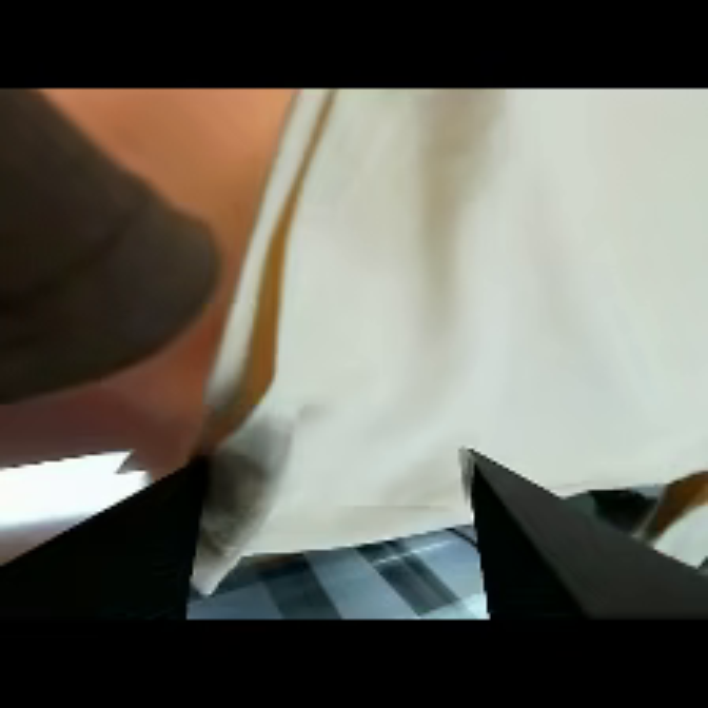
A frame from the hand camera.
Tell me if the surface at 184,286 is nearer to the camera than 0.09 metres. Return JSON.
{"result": false}
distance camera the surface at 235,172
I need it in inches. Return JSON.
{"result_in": 5.5}
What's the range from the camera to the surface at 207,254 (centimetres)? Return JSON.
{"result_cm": 14.4}
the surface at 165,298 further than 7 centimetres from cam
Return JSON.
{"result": true}
